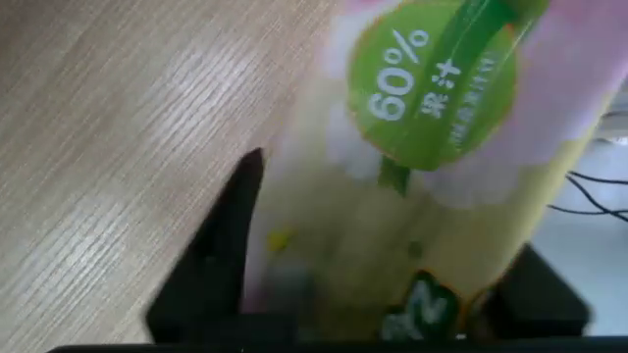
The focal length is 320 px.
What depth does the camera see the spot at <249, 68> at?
~201 mm
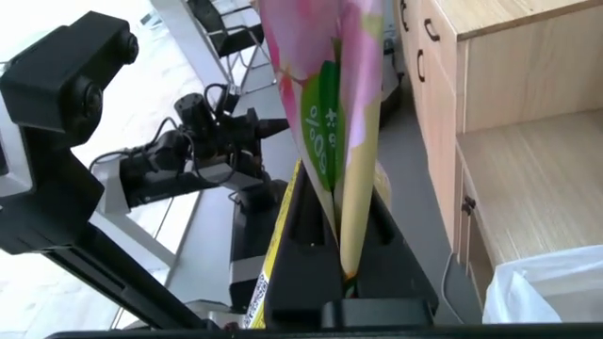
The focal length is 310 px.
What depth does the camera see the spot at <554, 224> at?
~551 mm
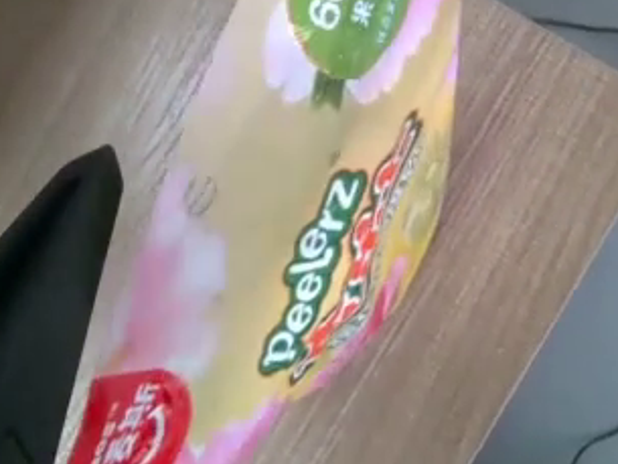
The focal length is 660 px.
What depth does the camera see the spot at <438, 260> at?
~318 mm
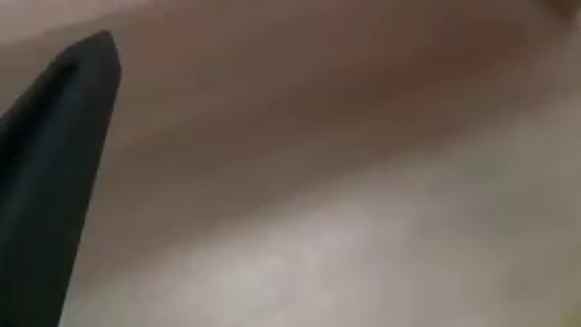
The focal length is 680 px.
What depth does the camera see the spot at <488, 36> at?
~553 mm
